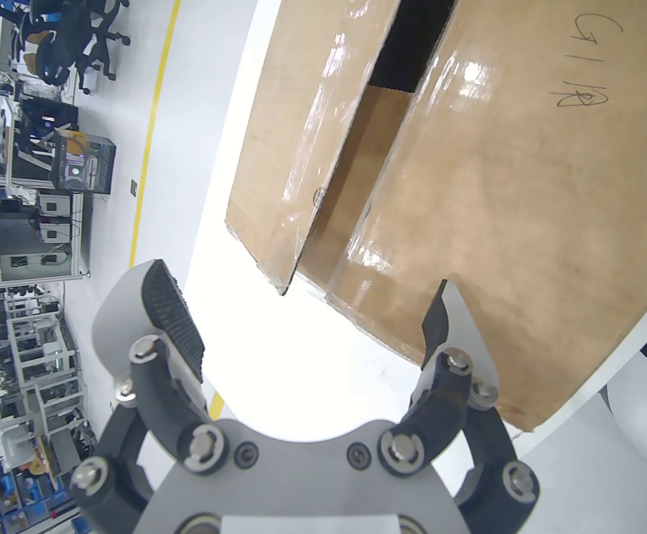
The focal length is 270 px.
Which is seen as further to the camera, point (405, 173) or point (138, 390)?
point (405, 173)

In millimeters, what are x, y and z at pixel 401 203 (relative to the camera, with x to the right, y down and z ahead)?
(38, -31, 131)

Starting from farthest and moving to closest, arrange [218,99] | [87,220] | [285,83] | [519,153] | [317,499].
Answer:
[87,220] → [218,99] → [285,83] → [519,153] → [317,499]

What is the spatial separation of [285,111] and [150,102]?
2.255 m

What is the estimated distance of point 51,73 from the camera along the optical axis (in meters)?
1.948

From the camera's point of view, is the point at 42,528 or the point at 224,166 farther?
the point at 42,528

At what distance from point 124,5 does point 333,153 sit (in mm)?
3193

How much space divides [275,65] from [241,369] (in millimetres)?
473

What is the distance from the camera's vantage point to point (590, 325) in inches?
3.95

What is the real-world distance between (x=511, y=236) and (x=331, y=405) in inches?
13.85

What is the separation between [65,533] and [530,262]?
6.307 meters

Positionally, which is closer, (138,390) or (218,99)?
(138,390)

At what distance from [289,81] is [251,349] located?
0.420 metres

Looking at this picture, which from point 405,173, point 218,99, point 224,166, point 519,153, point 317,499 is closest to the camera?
point 317,499

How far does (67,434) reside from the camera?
10.783 feet

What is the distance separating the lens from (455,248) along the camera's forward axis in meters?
0.122

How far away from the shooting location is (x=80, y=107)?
2.561 meters

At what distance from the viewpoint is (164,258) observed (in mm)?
1791

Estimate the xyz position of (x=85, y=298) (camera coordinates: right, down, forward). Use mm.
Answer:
(-2934, 393, 2939)

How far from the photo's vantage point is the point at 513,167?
108 millimetres

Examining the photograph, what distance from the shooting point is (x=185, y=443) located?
0.058m

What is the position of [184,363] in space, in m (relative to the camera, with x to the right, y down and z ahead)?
(-0.046, 0.032, 0.082)

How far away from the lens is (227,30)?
1269 mm
